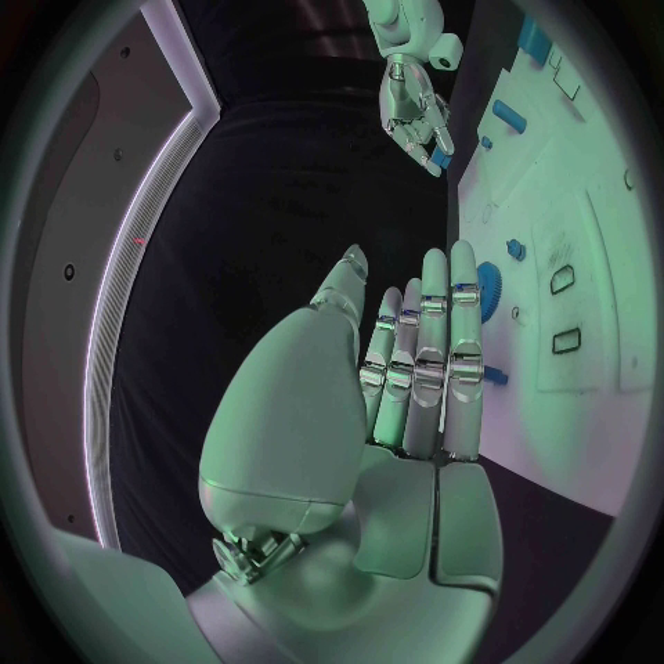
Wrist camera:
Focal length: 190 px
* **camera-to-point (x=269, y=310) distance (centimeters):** 67.3
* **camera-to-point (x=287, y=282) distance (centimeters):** 67.4
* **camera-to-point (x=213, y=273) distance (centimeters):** 74.5
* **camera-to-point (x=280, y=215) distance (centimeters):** 72.2
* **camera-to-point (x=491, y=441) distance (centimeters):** 13.0
